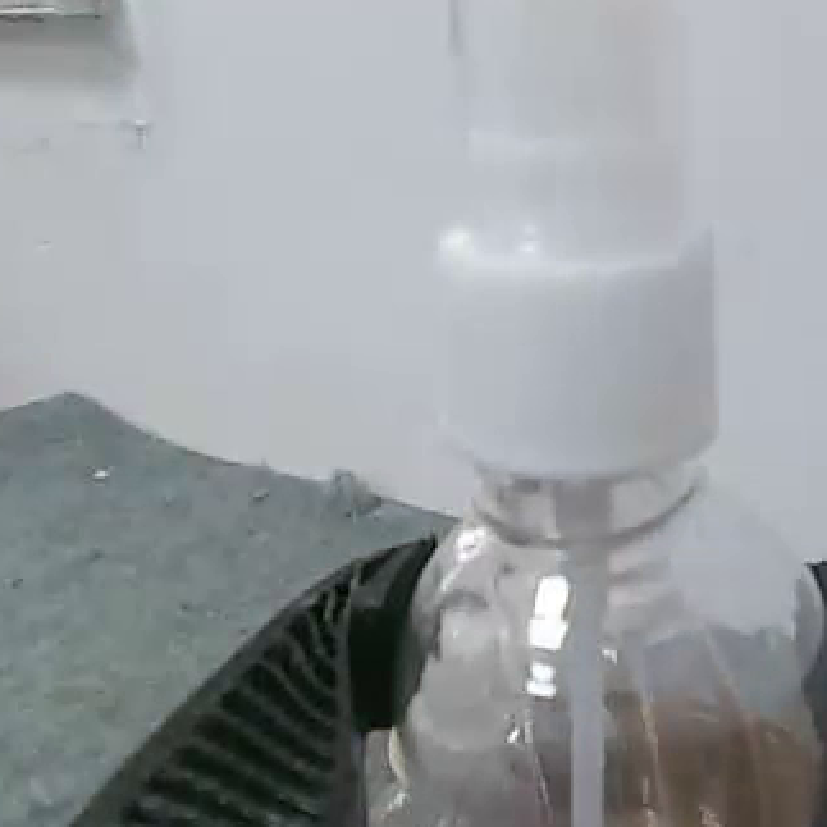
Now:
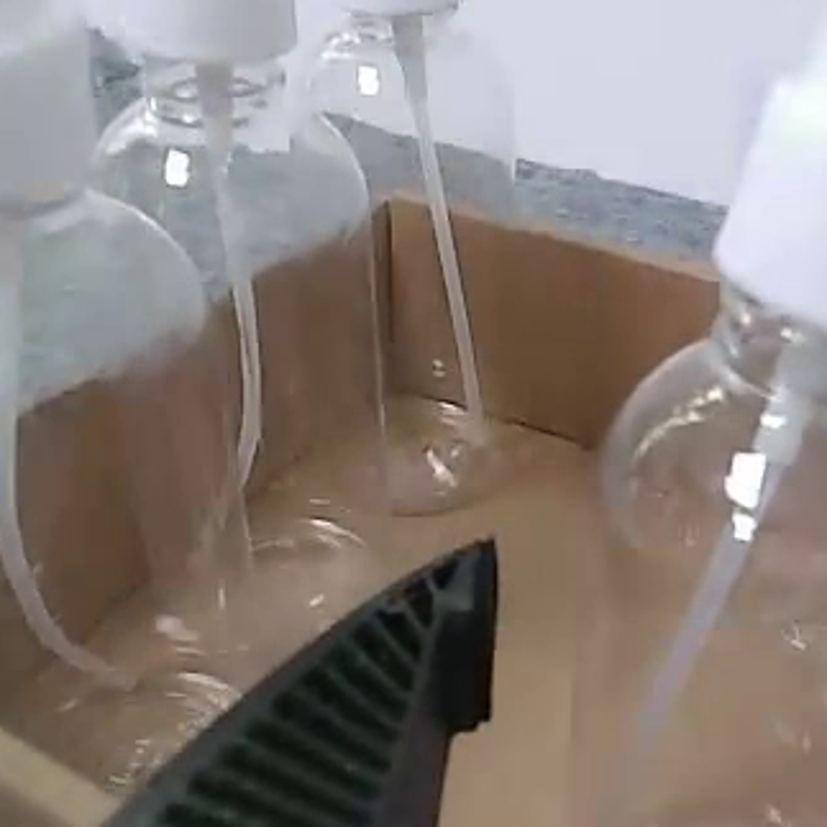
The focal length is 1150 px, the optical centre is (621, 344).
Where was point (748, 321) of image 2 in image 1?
moved
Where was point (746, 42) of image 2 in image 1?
out of view
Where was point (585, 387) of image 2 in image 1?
hidden
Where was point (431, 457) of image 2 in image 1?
out of view
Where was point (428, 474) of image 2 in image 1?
out of view
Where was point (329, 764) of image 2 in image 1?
on the gripper
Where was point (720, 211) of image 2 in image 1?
out of view
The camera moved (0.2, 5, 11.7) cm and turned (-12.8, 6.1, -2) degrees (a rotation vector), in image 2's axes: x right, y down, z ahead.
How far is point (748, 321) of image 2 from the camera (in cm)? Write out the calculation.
Same point in image 1: it moved, so can't triangulate
Estimated depth ~ 10.5 cm
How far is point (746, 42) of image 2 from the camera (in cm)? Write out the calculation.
Same point in image 1: out of view, so can't triangulate
Estimated depth ~ 35.8 cm
